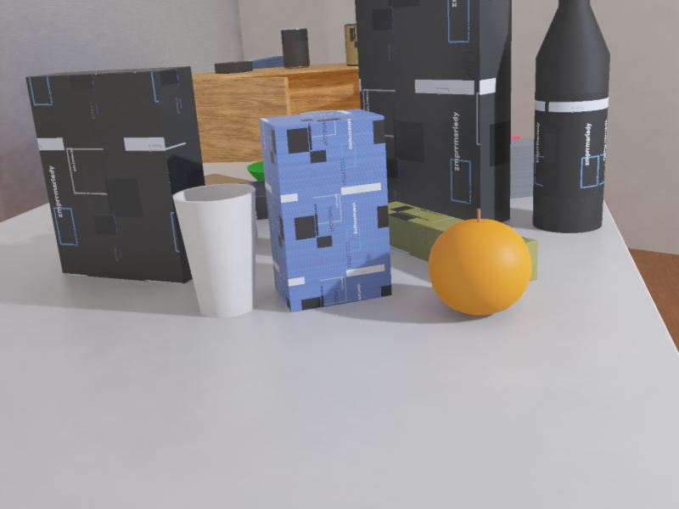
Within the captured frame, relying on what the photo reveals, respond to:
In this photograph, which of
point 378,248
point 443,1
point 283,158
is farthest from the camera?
point 443,1

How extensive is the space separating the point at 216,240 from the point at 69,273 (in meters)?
0.25

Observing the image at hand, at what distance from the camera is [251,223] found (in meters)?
0.61

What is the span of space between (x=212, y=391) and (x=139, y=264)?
269 mm

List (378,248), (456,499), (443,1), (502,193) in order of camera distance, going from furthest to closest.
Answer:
1. (502,193)
2. (443,1)
3. (378,248)
4. (456,499)

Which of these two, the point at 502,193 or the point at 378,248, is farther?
the point at 502,193

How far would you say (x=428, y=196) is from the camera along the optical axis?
87.2cm

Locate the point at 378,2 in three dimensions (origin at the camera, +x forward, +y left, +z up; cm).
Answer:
(85.4, -4.7, 29.8)

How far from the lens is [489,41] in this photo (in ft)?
2.54

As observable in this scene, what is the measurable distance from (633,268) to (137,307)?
460 mm

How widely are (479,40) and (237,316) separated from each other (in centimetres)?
39.0

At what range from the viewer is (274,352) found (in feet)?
1.80

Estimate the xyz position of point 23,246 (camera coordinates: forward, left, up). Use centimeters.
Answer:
(88.5, 38.7, 1.0)

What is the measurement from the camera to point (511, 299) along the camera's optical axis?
56.5cm

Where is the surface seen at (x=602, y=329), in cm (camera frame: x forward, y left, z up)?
(55.1, -20.0, -5.7)

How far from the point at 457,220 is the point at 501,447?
0.35m

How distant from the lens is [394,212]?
0.78 m

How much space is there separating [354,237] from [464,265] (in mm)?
109

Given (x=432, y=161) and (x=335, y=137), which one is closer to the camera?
(x=335, y=137)

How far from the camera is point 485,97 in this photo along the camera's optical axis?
787 mm

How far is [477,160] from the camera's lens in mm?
804

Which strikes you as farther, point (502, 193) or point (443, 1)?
point (502, 193)

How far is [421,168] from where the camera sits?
0.87 meters
